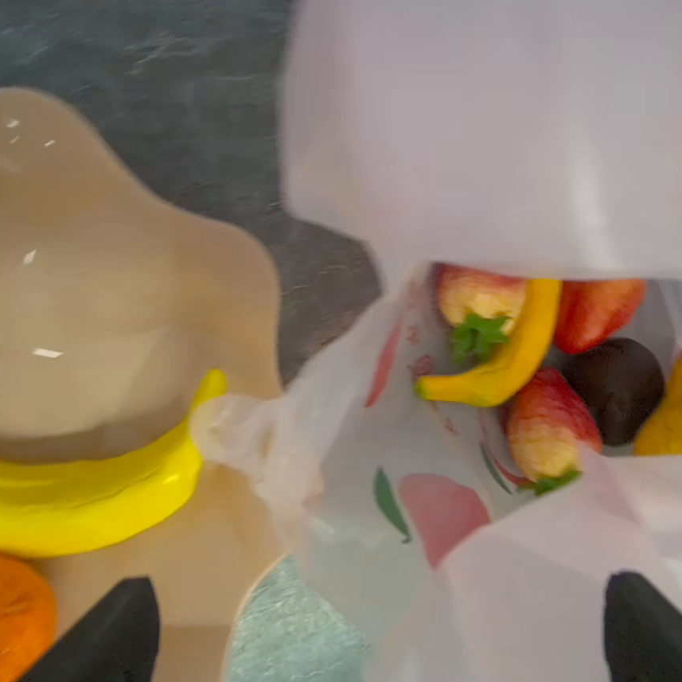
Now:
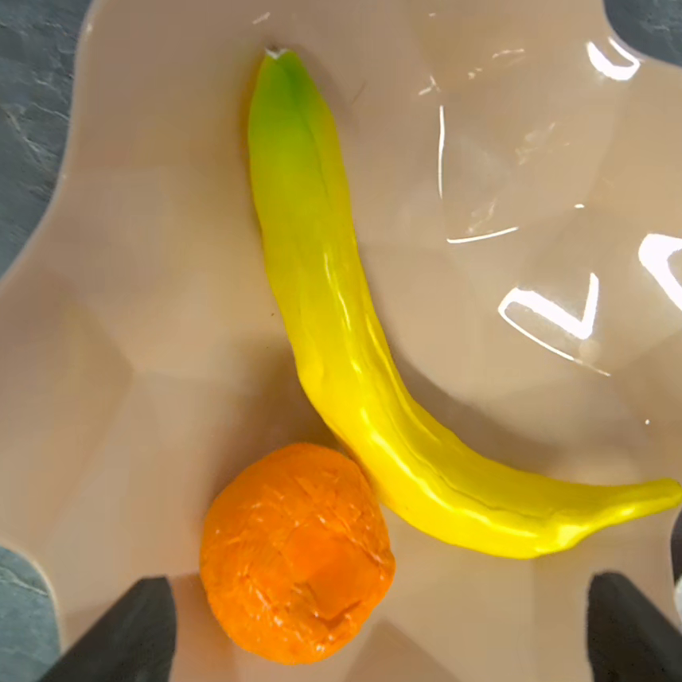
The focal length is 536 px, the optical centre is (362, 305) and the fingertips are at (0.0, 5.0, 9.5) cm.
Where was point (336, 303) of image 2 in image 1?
out of view
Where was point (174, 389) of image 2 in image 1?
out of view
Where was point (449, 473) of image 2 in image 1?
[65, 498]
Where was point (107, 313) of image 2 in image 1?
out of view
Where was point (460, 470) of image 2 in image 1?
[78, 487]
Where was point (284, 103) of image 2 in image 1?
out of view
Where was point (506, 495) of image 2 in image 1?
[129, 474]
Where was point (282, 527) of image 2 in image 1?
out of view
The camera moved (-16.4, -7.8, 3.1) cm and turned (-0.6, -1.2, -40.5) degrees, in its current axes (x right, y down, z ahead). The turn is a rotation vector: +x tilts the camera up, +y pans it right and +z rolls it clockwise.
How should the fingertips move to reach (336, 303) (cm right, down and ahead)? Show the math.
Same point in image 1: out of view, so can't triangulate
Depth by eye ~ 15.2 cm
Right of the camera = (x - centre x) * depth / focal length = (336 - 362) * 15.2 / 536 = -0.7 cm
Down from the camera = (y - centre y) * depth / focal length = (303 - 305) * 15.2 / 536 = -0.1 cm
Offset = (right, down, depth) - fingertips = (-0.7, -0.1, 15.2) - (0.0, 5.0, 9.5) = (-0.7, -5.1, 5.7) cm
Would the fingertips close on that exact spot? no
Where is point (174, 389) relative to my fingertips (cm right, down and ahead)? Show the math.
Same point in image 1: out of view, so can't triangulate
Depth by eye ~ 16.8 cm
Right of the camera = (x - centre x) * depth / focal length = (174 - 362) * 16.8 / 536 = -5.9 cm
Down from the camera = (y - centre y) * depth / focal length = (389 - 305) * 16.8 / 536 = 2.6 cm
Offset = (right, down, depth) - fingertips = (-5.9, 2.6, 16.8) - (0.0, 5.0, 9.5) = (-5.9, -2.4, 7.3) cm
Would the fingertips close on that exact spot? no
